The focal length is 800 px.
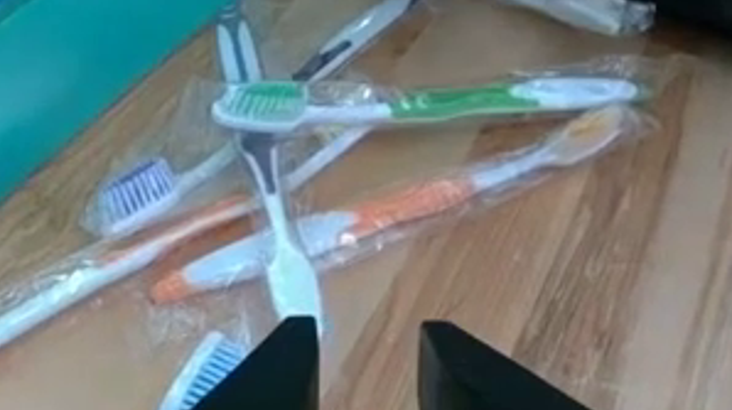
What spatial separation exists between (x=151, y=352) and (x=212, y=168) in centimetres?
7.2

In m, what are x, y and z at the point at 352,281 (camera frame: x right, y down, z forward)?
(-0.005, 0.025, 0.258)

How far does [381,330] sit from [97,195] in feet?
0.339

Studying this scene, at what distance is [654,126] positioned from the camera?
0.334 meters

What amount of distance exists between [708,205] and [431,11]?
139mm

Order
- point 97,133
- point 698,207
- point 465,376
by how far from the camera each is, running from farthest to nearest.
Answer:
point 698,207 > point 97,133 > point 465,376

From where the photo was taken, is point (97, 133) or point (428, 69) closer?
point (97, 133)

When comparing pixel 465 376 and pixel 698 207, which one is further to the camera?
pixel 698 207

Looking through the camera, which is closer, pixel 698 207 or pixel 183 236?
pixel 183 236

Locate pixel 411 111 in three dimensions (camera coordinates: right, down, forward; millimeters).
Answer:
(16, -34, 295)

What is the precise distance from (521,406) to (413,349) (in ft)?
0.553

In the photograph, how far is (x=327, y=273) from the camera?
259 millimetres

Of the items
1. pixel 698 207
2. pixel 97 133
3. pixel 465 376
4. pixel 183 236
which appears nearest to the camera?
pixel 465 376

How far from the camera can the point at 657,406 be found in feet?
0.818

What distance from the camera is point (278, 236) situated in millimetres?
259

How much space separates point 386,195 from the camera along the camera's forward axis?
0.930ft

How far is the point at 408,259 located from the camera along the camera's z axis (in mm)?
268

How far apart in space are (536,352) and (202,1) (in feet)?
0.595

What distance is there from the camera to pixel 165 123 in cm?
28.5

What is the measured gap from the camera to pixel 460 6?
14.31 inches

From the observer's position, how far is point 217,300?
24.4cm

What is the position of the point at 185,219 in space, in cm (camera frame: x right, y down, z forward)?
(-5.9, 0.5, 25.5)

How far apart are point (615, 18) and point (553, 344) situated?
0.163 metres
